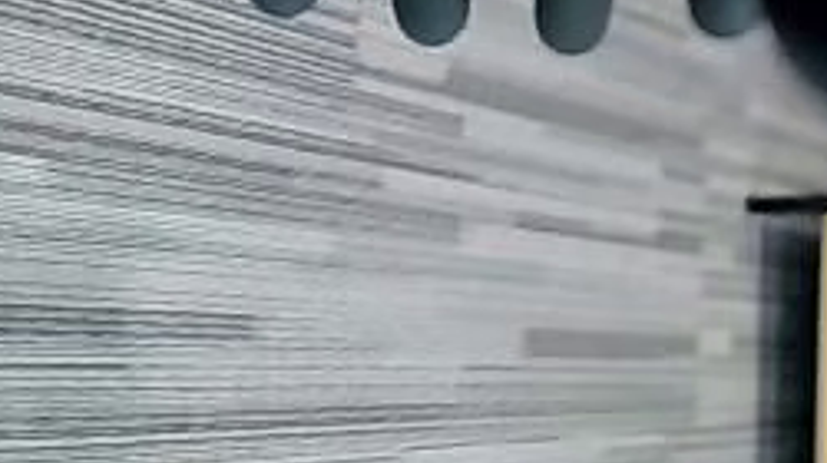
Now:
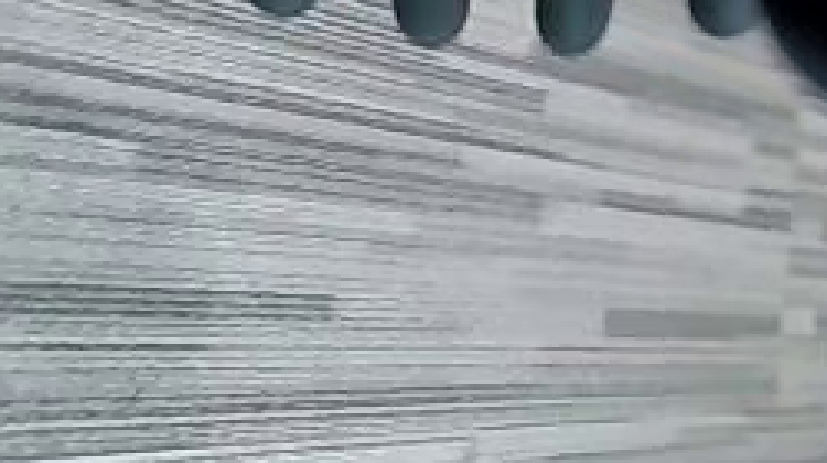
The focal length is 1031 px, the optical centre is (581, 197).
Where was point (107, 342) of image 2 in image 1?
[17, 361]
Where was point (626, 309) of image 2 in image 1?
[546, 329]
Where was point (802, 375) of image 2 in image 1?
[721, 394]
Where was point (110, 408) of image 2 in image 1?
[23, 429]
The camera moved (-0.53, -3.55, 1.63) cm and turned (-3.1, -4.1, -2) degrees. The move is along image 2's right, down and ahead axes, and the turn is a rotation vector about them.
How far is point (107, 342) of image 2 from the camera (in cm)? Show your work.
In image 1: (17, 361)
Lens distortion: small
Without the rotation = (17, 361) rotated by (3.1, 4.1, 2) degrees = (109, 282)
Parallax in y = 282 - 342 = -60 px
Pixels from centre = 282 - 197 = 85 px
Depth = (focal length * move down - pixels from centre * move ahead) / parallax = (1031 * (-3.55) - 85 * 1.63) / (-60) = (-3660.05 - 138.55) / (-60) = -3798.6 / (-60) = 63.3 cm
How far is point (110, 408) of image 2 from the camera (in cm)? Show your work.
In image 1: (23, 429)
Lens distortion: small
Without the rotation = (23, 429) rotated by (3.1, 4.1, 2) degrees = (114, 347)
Parallax in y = 347 - 408 = -61 px
Pixels from centre = 347 - 197 = 150 px
Depth = (focal length * move down - pixels from centre * move ahead) / parallax = (1031 * (-3.55) - 150 * 1.63) / (-61) = (-3660.05 - 244.5) / (-61) = -3904.55 / (-61) = 64.0 cm
